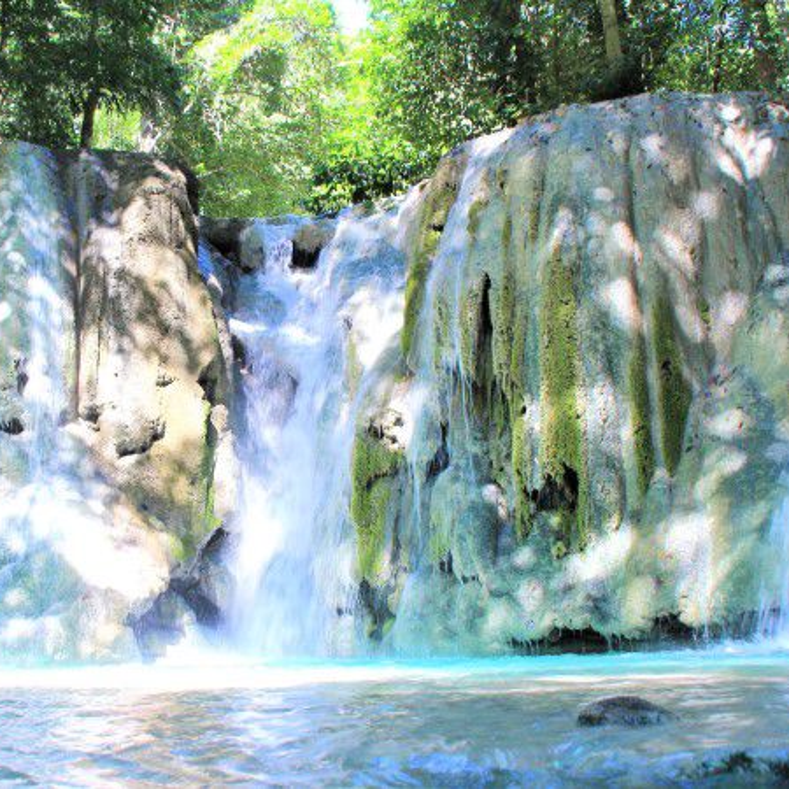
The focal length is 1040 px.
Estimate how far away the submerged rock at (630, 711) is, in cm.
368.8
